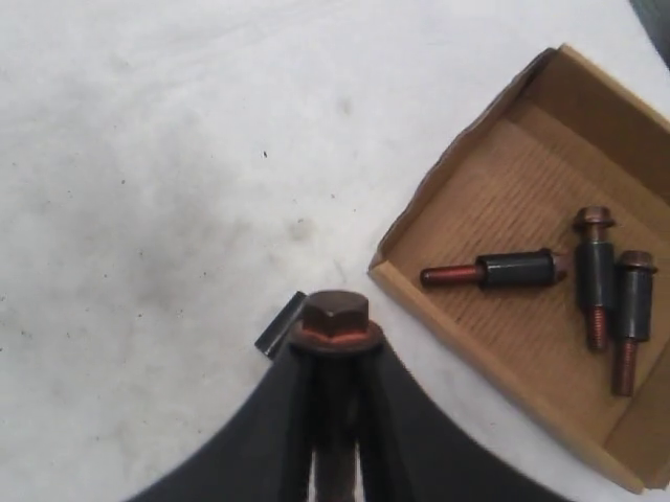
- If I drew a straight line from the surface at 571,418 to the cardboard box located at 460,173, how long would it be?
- 14.0 centimeters
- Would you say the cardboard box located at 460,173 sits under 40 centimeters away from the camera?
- yes
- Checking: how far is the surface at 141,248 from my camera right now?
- 26.3 centimeters
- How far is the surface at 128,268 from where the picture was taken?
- 26.0 centimeters
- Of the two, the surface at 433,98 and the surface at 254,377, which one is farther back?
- the surface at 433,98
